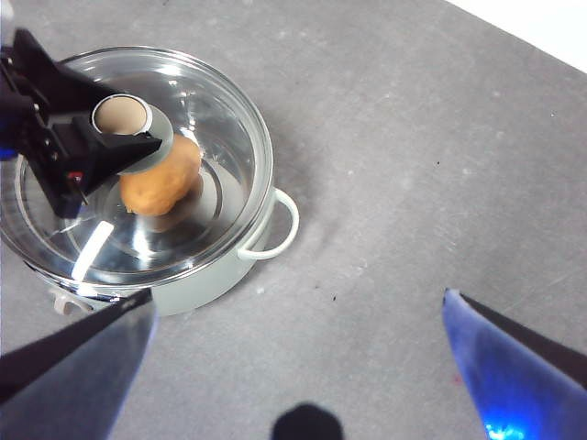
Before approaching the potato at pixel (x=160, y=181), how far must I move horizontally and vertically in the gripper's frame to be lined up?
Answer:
14 cm left, 4 cm down
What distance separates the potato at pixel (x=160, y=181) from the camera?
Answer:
40 cm
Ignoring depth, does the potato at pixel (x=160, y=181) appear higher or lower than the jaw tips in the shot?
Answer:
higher
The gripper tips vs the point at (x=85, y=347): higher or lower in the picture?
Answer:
higher
